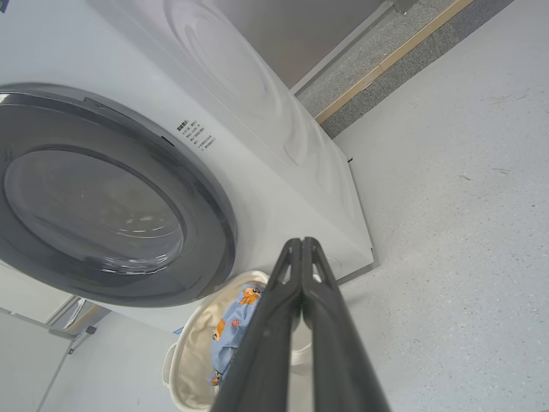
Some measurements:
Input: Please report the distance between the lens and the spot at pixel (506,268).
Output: The spot at pixel (506,268) is at a depth of 41.9 cm.
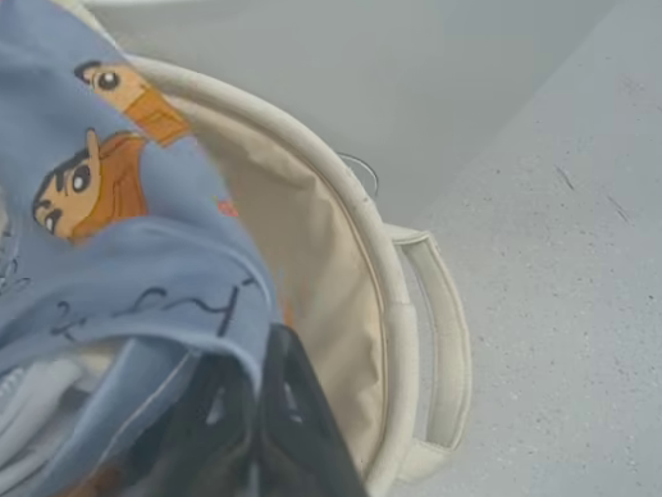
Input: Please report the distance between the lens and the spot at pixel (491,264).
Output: The spot at pixel (491,264) is at a depth of 63.7 cm.
